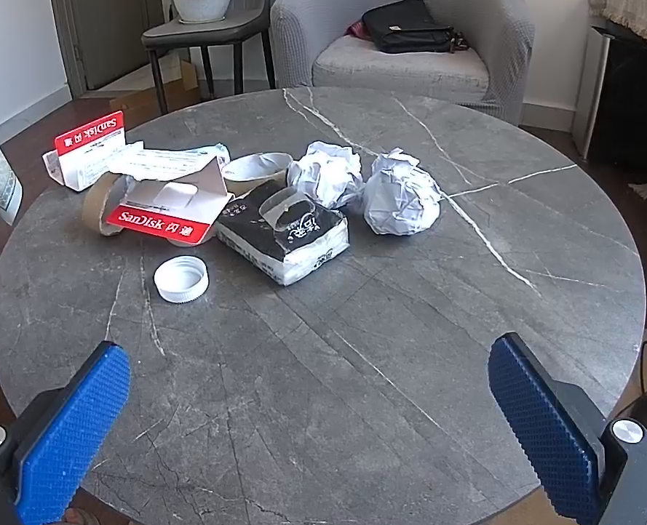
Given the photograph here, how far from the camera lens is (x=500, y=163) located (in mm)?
358

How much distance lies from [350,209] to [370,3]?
1356 millimetres

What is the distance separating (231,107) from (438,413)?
402mm

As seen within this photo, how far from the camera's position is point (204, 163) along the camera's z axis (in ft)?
0.931

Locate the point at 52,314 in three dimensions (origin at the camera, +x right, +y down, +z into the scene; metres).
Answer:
(-0.163, 0.036, 0.234)

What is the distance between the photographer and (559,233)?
27.9cm

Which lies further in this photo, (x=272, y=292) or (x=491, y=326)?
(x=272, y=292)

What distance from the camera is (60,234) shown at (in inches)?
11.63

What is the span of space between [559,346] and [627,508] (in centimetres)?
17.5

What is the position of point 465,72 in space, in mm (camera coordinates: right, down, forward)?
(377, -488, 1051)

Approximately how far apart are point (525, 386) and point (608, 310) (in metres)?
0.180

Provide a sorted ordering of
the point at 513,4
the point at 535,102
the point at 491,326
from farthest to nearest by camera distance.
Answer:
1. the point at 535,102
2. the point at 513,4
3. the point at 491,326

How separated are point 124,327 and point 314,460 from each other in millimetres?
128

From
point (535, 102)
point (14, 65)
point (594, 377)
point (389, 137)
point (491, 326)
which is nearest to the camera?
point (594, 377)

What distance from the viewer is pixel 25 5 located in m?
1.617

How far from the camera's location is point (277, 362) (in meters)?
0.213

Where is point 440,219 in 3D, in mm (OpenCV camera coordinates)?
(80, -28, 297)

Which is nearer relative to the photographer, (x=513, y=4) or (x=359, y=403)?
(x=359, y=403)

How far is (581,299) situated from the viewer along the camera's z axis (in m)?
0.231

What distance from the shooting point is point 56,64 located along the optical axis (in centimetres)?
196.3

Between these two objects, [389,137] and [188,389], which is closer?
[188,389]

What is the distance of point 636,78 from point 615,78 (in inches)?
3.21

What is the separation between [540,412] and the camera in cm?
8.3
